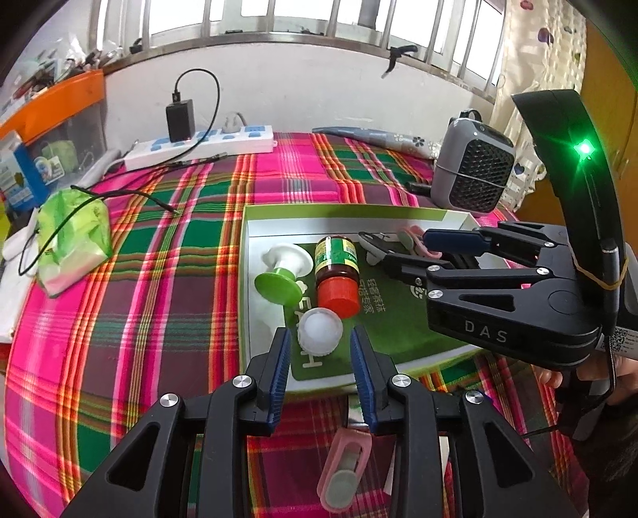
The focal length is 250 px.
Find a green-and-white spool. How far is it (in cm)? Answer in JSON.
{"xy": [281, 271], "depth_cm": 15.8}
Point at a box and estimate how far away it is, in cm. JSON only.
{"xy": [255, 223], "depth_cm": 20.2}
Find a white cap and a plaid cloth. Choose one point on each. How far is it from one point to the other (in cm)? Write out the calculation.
White cap: pixel (320, 331), depth ≈ 14.4 cm
Plaid cloth: pixel (160, 279), depth ≈ 17.3 cm
Offset across the image ≈ 13.5 cm
Depth offset = 17.3 − 14.4 = 2.9 cm
Total distance = √(offset across the image² + depth offset²) = √(13.5² + 2.9²) = 13.8 cm
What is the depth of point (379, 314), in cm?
17.7
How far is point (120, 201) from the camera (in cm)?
23.3
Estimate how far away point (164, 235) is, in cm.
20.5
